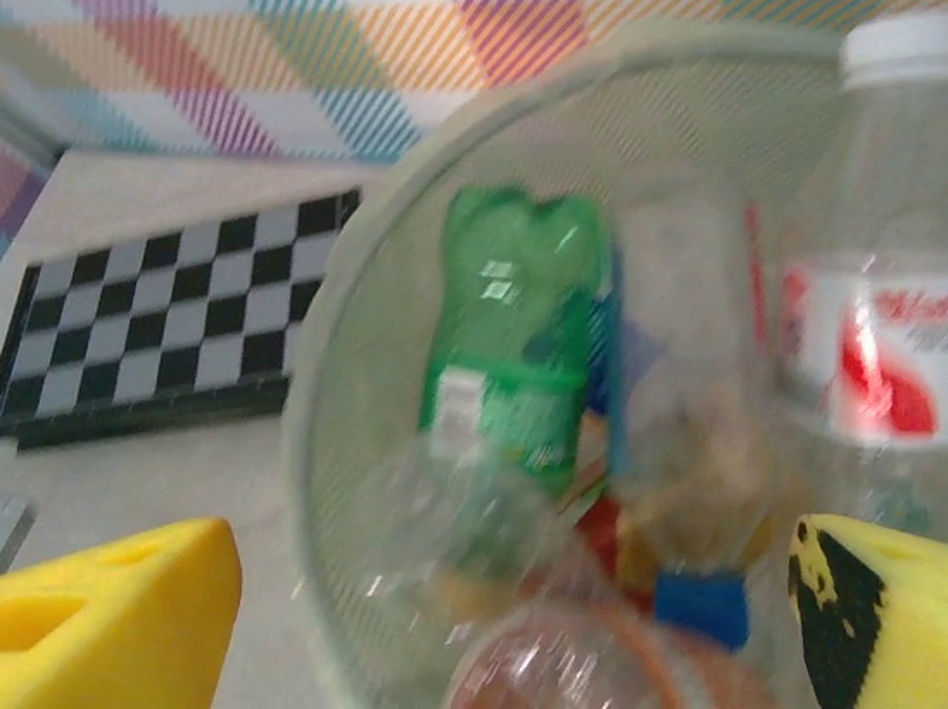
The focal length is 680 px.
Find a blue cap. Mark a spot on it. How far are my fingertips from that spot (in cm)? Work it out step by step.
Where the fingertips would meet: at (512, 552), depth ≈ 9.3 cm
Blue cap: at (703, 602), depth ≈ 20.3 cm
Ahead = object depth − fingertip depth = 20.3 − 9.3 = 11.0 cm
Right of the fingertips ≈ 5.9 cm
Down from the fingertips ≈ 5.7 cm
Distance = √(ahead² + right² + down²) = √(11.0² + 5.9² + 5.7²) = 13.7 cm
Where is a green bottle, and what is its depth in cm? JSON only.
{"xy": [510, 330], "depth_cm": 23.5}
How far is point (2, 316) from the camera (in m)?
0.70
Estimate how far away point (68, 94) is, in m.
0.71
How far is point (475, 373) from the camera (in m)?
0.23
